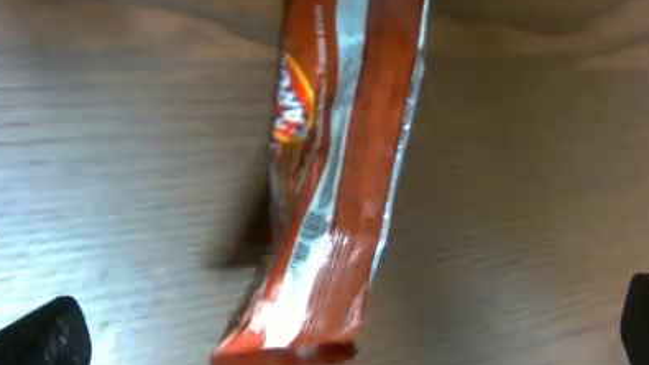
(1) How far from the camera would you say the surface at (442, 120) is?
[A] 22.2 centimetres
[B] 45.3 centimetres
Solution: [A]
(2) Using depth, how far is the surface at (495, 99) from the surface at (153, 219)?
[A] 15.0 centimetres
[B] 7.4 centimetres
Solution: [A]
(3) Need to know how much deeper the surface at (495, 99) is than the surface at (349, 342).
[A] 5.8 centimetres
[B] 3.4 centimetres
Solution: [B]
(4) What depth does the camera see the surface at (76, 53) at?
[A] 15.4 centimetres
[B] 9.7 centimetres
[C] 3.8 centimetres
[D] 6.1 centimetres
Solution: [A]
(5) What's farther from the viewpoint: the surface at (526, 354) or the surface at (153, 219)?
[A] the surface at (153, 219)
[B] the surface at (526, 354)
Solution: [B]
